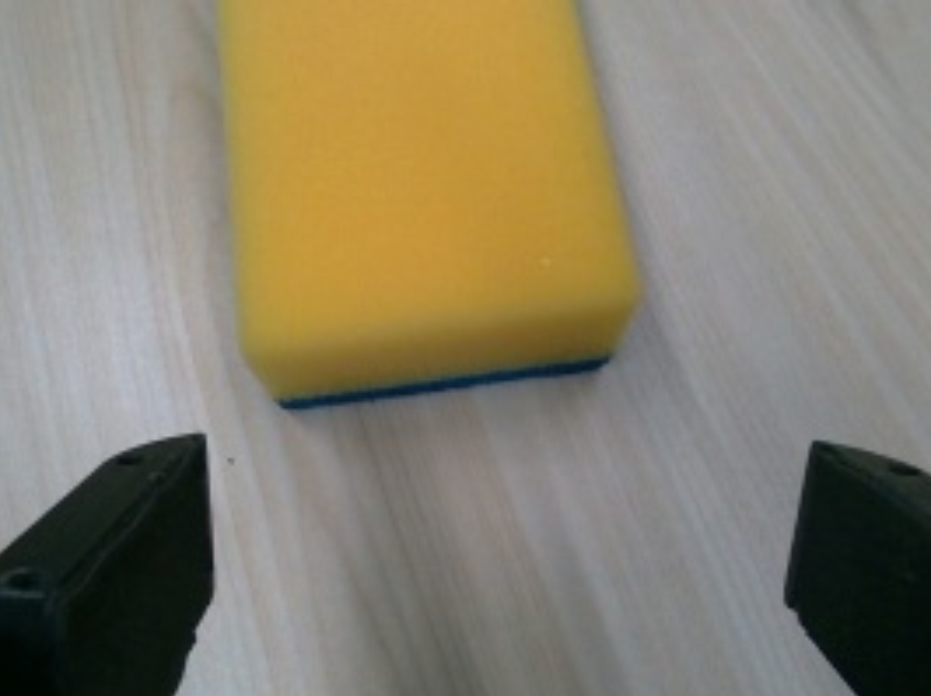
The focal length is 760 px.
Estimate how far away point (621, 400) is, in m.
0.158
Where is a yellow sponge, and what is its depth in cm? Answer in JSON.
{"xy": [439, 267], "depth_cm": 13.1}
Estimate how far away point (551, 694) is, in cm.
14.4
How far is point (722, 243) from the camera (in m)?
0.166
